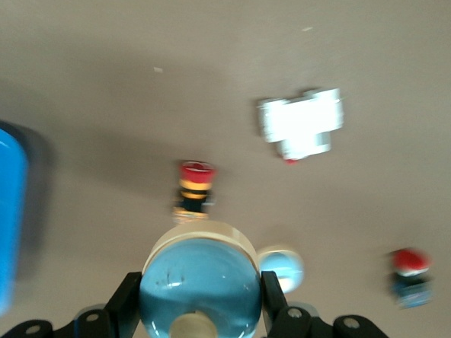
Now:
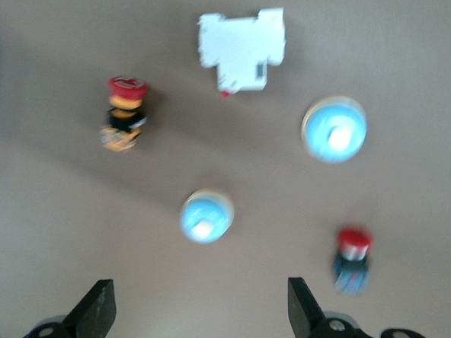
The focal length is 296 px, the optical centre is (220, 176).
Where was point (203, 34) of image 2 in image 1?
[268, 116]
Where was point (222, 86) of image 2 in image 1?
[289, 155]
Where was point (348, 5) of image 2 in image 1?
[374, 75]
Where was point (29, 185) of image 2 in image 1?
[88, 279]
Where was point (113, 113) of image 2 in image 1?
[185, 194]
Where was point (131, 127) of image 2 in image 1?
[203, 205]
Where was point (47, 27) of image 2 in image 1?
[108, 129]
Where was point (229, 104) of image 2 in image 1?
[285, 168]
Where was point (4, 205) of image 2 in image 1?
[59, 306]
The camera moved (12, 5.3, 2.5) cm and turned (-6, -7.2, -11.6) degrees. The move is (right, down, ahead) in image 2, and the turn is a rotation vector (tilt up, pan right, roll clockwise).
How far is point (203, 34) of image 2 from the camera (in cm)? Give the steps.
Match in image 1: (268, 116)
Lens distortion: small
Without the rotation = (268, 116) rotated by (6, 7.2, 11.6) degrees = (324, 96)
Disparity in x = 324 - 203 = 121 px
Pixels from centre = 324 - 220 = 104 px
Depth = (focal length * move right - pixels from centre * move ahead) / disparity = (296 * 12 - 104 * 2.5) / 121 = (3552 - 260) / 121 = 3292 / 121 = 27.2 cm
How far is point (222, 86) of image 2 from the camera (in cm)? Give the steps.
Match in image 1: (289, 155)
Lens distortion: small
Without the rotation = (289, 155) rotated by (6, 7.2, 11.6) degrees = (337, 141)
Disparity in x = 337 - 222 = 115 px
Pixels from centre = 337 - 220 = 117 px
Depth = (focal length * move right - pixels from centre * move ahead) / disparity = (296 * 12 - 117 * 2.5) / 115 = (3552 - 292.5) / 115 = 3259.5 / 115 = 28.3 cm
